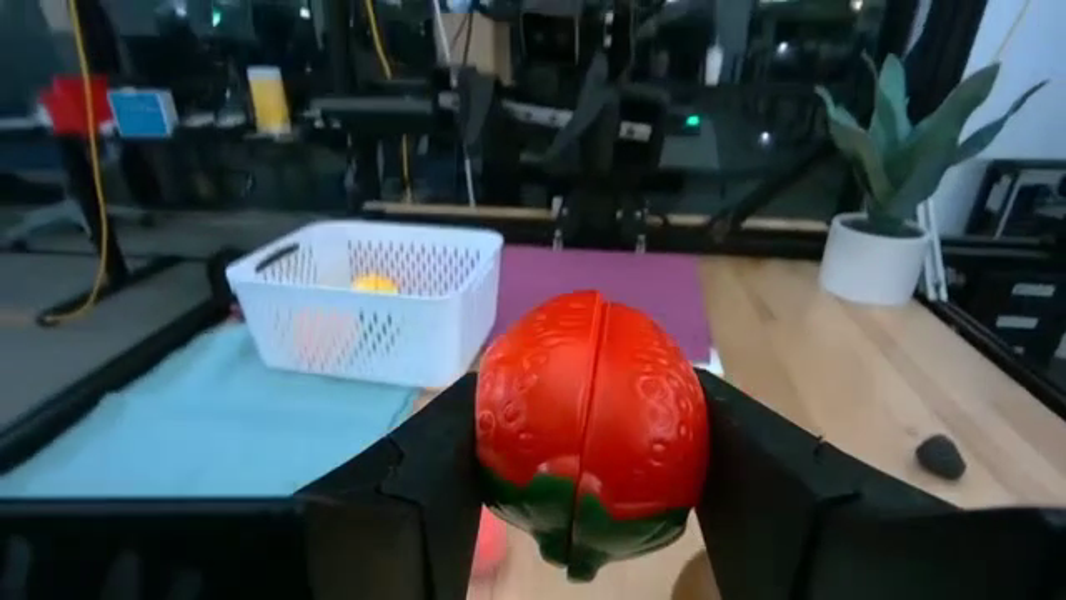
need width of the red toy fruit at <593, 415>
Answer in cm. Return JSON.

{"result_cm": 3.8}

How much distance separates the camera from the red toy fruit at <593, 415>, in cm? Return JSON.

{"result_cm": 7.9}

